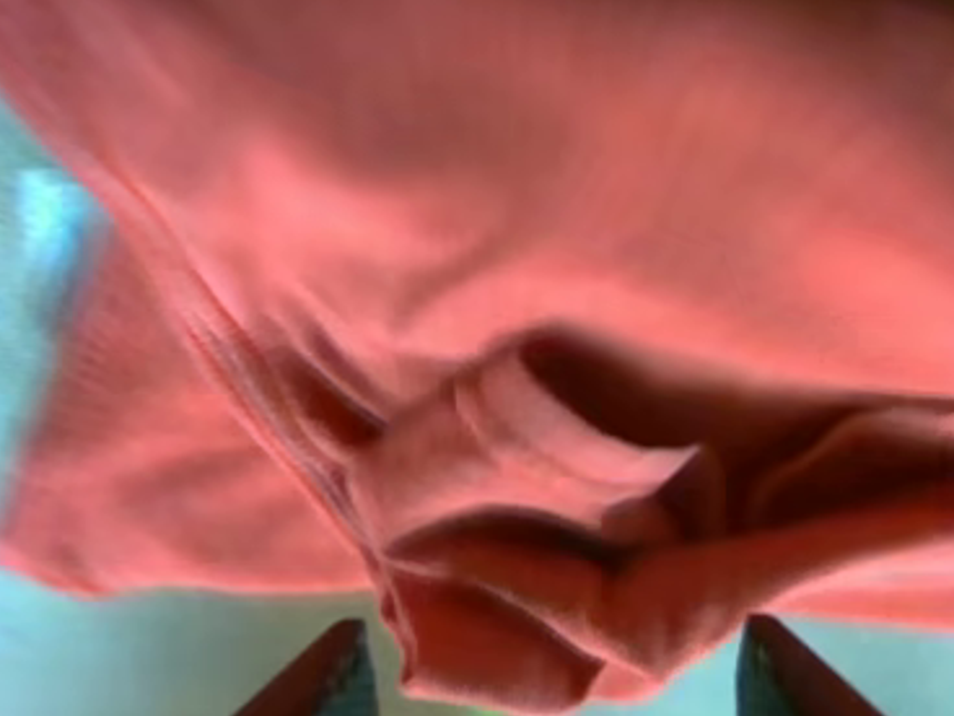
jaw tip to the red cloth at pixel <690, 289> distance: 6 cm
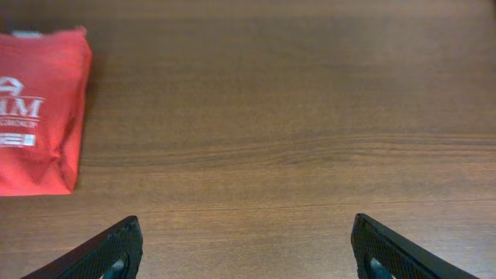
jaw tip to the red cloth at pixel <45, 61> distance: 41 cm
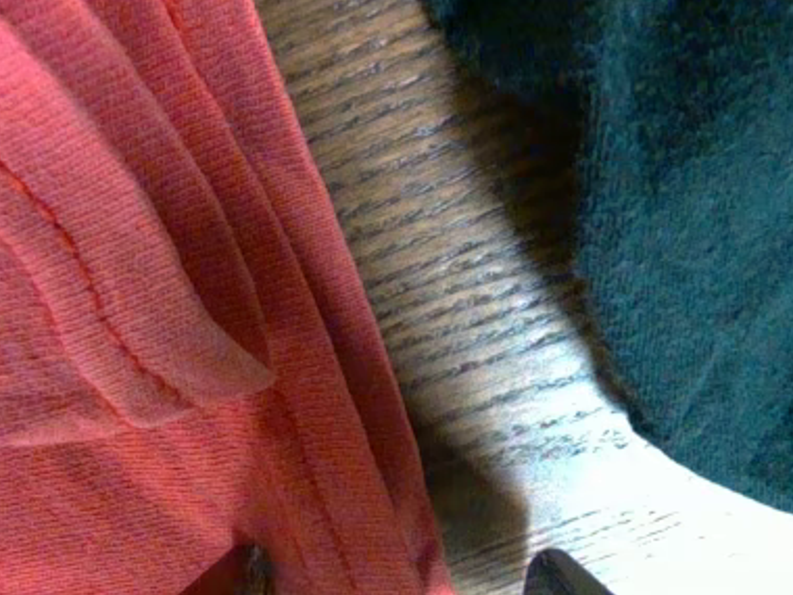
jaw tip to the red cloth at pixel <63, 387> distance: 5 cm
